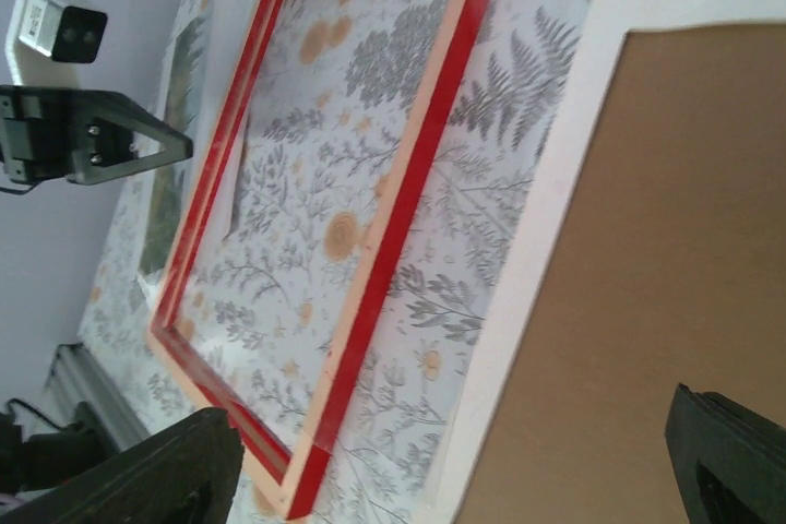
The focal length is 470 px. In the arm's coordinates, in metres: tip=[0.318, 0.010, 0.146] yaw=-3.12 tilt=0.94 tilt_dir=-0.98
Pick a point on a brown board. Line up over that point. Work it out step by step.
Brown board: at (724, 284)
Spot straight below the gripper: (649, 422)
Error right in the image ≈ 0.037 m
Error up in the image ≈ 0.054 m
Image right, in the arm's axes = (cos(yaw), sin(yaw)) = (cos(-3.12), sin(-3.12)) = (-1.000, -0.022)
Image up, in the arm's axes = (-sin(yaw), cos(yaw)) = (0.022, -1.000)
Move = error right × image right + error up × image up = 0.037 × (-1.000, -0.022) + 0.054 × (0.022, -1.000) = (-0.036, -0.055) m
New position = tip + move = (0.318, 0.010) + (-0.036, -0.055) = (0.282, -0.045) m
Distance to move = √((-0.036)² + (-0.055)²) = 0.066 m
Lined up to begin with (within 0.02 m)? 0.066 ≥ 0.02, so no
